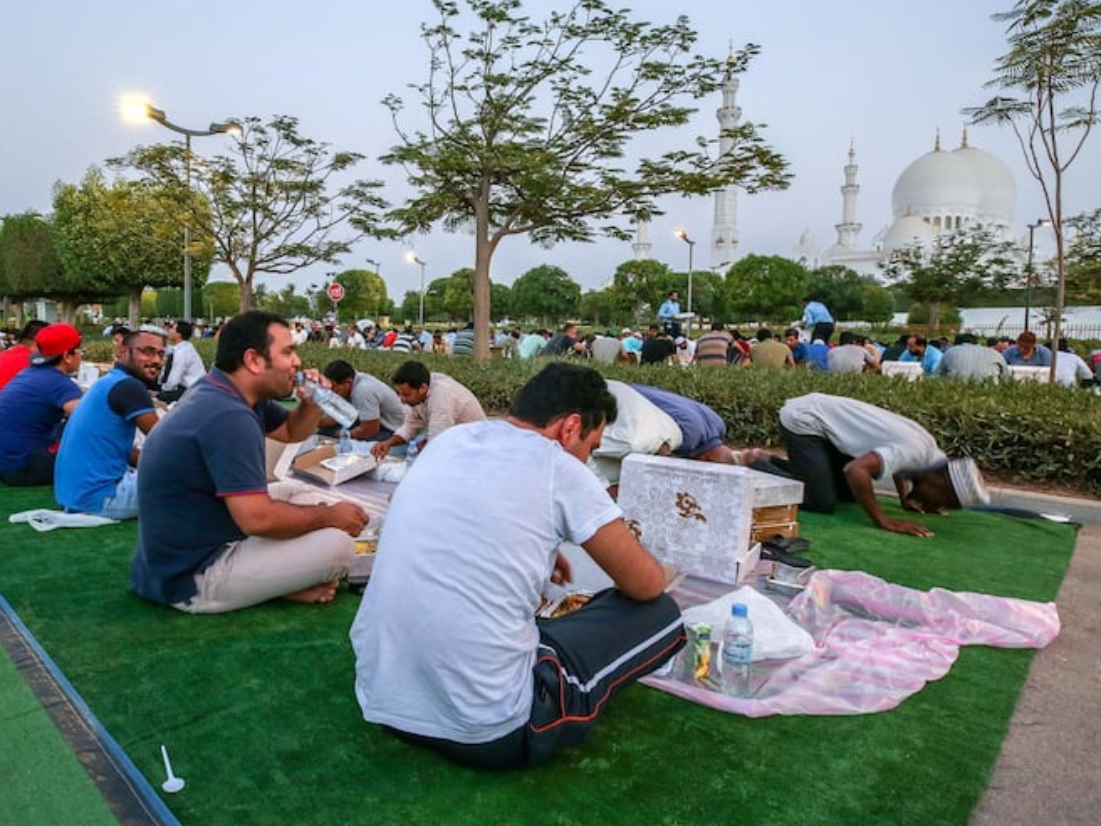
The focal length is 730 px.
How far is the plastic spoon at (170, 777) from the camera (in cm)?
235.7
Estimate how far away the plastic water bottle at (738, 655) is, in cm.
306.8
